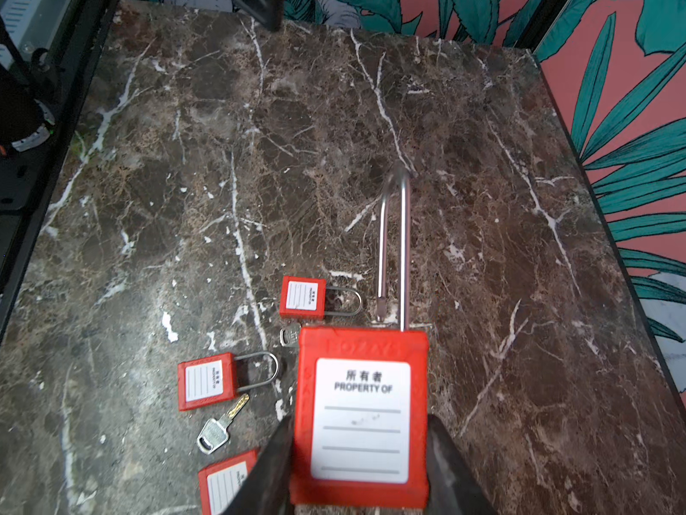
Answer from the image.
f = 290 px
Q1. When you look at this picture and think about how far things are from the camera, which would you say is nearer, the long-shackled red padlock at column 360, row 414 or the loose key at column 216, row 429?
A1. The long-shackled red padlock, it seems.

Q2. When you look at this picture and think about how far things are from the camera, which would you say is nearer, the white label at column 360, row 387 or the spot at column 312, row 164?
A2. The white label at column 360, row 387, it seems.

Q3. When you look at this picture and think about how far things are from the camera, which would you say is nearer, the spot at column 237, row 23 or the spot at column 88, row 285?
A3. The spot at column 88, row 285, it seems.

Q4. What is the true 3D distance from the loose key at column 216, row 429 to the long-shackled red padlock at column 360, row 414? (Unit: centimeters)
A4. I get 24.2 cm.

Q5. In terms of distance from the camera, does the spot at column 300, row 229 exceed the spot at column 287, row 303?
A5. yes

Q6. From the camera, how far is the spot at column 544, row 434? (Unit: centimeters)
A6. 29.4 cm, roughly.

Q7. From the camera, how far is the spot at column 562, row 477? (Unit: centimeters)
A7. It's about 28.0 cm away.

